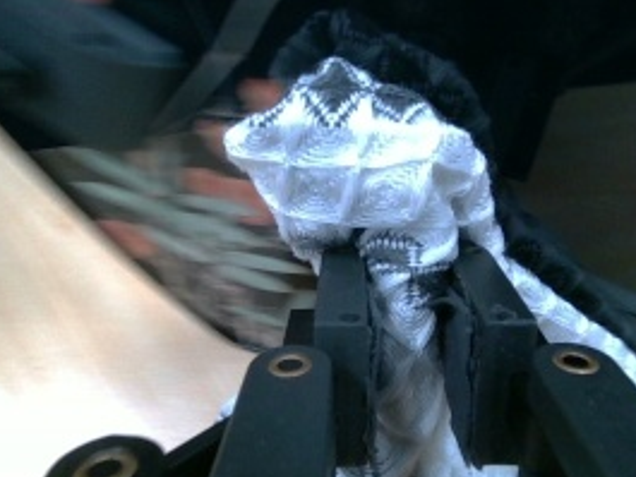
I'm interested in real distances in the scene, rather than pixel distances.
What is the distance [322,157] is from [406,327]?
1.22 inches

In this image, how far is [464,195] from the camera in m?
0.084

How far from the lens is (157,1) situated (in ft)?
0.289

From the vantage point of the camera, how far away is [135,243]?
5.39 inches

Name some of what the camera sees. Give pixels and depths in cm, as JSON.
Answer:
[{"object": "cloth", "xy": [356, 159], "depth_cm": 7.8}, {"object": "blurred tray", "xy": [164, 216], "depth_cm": 12.5}]

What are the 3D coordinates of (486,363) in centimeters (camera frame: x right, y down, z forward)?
(2.4, 1.7, 7.1)

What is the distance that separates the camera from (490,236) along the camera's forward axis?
93 mm

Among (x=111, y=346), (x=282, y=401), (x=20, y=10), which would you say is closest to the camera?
(x=282, y=401)

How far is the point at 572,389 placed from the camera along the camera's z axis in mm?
60

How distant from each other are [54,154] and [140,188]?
18mm

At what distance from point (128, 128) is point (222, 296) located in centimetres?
5.7

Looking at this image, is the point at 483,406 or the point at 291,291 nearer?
the point at 483,406

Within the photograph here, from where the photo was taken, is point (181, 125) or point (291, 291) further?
point (291, 291)

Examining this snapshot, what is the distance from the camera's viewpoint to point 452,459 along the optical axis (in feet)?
0.288

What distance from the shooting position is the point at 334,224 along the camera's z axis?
86mm

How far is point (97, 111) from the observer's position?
9.7cm

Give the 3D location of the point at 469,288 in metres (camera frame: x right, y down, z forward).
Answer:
(0.023, 0.008, 0.079)

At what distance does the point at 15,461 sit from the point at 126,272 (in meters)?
0.064
